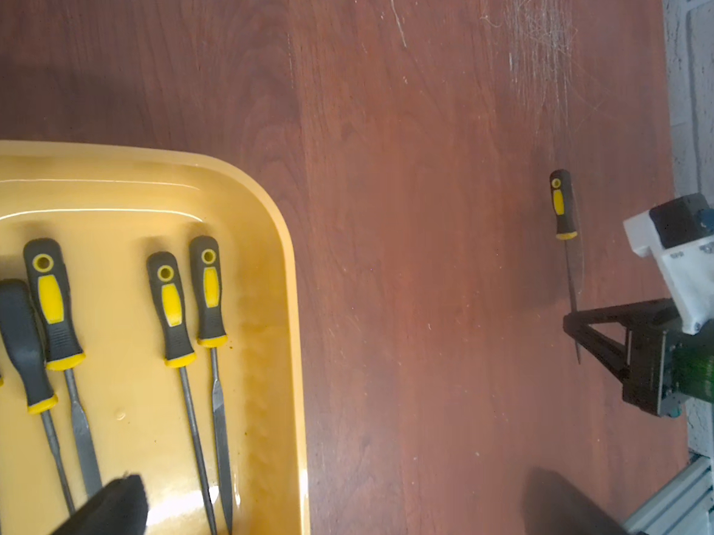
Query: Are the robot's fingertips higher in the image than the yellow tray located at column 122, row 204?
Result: No.
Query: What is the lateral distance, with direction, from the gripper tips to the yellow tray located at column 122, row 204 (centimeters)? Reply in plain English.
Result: In the left-right direction, the yellow tray located at column 122, row 204 is displaced from the claw by 12.2 centimeters to the left.
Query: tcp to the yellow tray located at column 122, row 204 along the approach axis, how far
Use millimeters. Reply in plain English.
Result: Moving straight along its axis, the tool tip reaches the level of the yellow tray located at column 122, row 204 after 154 millimeters.
